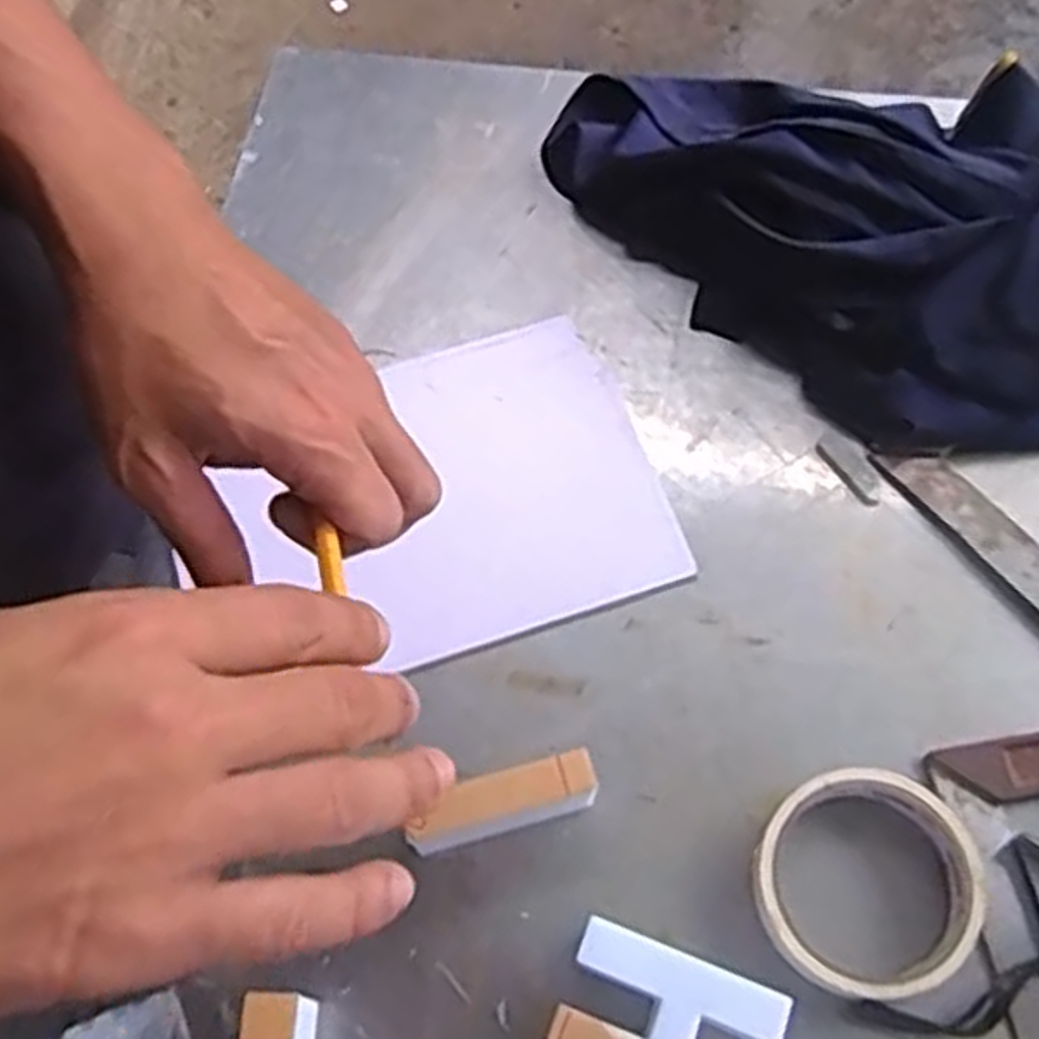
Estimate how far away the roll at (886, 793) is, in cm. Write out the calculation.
Opposite edges: (751, 884), (984, 884)
Physical size ~ 9.8 cm
Apparent size = 984 - 751 = 233 px
Focal length ~ 1110 px
Depth = focal length * physical size / apparent size = 1110 * 9.8 / 233 = 46.7 cm
